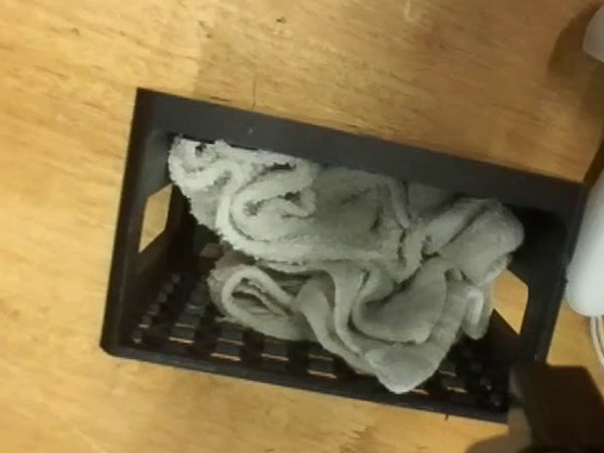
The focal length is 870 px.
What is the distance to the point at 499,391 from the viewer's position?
0.945ft

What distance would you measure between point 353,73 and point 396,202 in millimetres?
93

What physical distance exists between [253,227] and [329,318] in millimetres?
41

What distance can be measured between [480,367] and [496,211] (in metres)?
0.06

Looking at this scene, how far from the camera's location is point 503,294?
35.0cm

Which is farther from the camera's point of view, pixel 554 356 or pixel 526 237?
pixel 554 356

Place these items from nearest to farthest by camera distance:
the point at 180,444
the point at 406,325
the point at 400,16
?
the point at 406,325 < the point at 400,16 < the point at 180,444

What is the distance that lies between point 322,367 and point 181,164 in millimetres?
82

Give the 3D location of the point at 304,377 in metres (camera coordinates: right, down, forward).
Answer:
(0.001, 0.047, 0.268)

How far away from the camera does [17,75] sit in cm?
37.9

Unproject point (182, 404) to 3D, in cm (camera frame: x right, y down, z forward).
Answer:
(-5.4, 8.2, 40.0)

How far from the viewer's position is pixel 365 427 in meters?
0.40

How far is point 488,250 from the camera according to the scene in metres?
0.28

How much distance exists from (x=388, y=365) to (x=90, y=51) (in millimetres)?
196

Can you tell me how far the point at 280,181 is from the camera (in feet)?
0.97

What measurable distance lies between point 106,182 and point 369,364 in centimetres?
16.3

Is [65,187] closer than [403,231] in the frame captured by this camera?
No

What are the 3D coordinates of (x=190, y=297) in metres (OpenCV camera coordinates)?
(-0.040, 0.027, 0.326)

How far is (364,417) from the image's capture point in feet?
1.32

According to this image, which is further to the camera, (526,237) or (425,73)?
(425,73)

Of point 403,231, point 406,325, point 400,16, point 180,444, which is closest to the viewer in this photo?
point 406,325

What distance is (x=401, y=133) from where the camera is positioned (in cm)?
38.2

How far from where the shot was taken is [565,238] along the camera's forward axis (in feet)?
0.83
